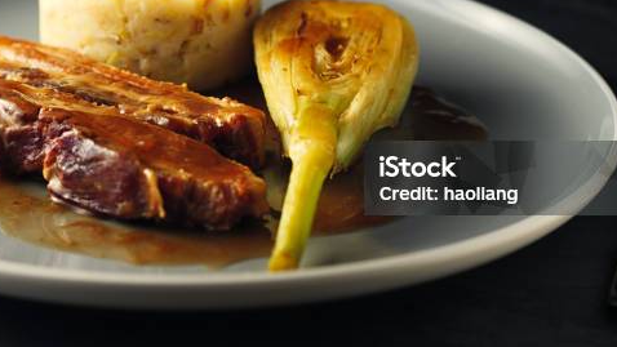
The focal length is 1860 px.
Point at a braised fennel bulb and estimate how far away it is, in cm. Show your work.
Pixel: (329, 94)
Edges: (283, 267), (350, 1)
Size in pixels = sqrt((350 - 283)^2 + (267 - 1)^2) = 274 px
True size ≈ 8.9 cm
Distance from the camera = focal length * true size / size in pixels = 1860 * 8.9 / 274 = 60.4 cm
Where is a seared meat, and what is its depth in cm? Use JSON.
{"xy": [84, 152], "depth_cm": 55.2}
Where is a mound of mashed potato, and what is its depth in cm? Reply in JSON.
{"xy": [155, 0], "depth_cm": 62.9}
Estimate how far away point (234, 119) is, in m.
0.57
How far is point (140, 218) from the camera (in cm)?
54.8
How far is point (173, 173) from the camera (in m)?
0.54
